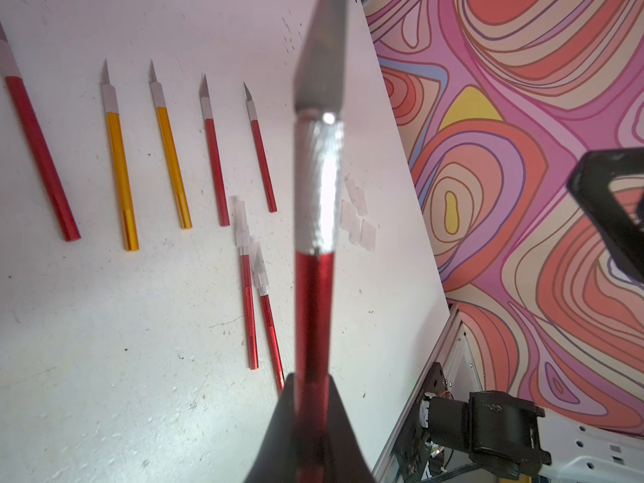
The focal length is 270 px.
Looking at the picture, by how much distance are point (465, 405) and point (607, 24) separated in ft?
1.935

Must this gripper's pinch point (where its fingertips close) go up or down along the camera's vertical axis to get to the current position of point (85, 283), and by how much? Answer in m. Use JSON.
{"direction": "up", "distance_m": 0.025}

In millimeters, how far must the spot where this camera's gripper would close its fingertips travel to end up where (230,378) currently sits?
154

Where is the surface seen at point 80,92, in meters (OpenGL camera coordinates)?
(-0.165, 0.095, -0.173)

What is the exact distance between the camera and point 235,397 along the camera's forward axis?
0.725ft

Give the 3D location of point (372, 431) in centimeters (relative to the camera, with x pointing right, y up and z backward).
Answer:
(6.3, -22.5, -35.0)

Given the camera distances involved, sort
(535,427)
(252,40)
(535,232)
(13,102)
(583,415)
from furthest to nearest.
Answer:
(583,415), (535,232), (535,427), (252,40), (13,102)

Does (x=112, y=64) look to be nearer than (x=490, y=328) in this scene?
Yes

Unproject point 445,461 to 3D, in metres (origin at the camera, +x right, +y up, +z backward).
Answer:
(0.207, -0.347, -0.472)

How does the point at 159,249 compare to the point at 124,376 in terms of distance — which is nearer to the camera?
the point at 124,376

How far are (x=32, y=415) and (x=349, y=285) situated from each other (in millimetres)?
302

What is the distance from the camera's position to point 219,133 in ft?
0.828

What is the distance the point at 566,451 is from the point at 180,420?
1.380 feet

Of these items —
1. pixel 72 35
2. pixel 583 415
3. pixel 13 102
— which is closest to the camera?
pixel 13 102

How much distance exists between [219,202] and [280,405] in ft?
0.638

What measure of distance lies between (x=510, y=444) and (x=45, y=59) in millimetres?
559

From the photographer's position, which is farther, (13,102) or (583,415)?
(583,415)

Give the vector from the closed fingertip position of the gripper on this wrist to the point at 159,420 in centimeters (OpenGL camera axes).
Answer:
(-10.5, -6.4, -8.2)

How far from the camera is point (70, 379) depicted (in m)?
0.147

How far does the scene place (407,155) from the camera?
66.5 cm

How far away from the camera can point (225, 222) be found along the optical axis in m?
0.238

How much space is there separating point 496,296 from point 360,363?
441 millimetres

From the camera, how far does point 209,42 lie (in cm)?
26.1

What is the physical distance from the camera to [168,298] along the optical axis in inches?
7.63

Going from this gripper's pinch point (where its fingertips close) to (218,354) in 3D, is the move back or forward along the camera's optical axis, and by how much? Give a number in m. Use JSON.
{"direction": "forward", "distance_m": 0.120}

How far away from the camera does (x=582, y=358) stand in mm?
571

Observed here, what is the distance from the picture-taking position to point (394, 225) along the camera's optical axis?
50.5cm
